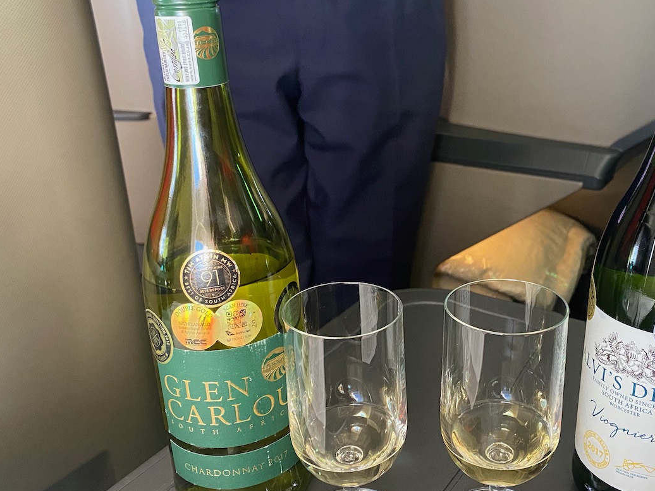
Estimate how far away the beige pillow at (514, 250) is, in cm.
99.1
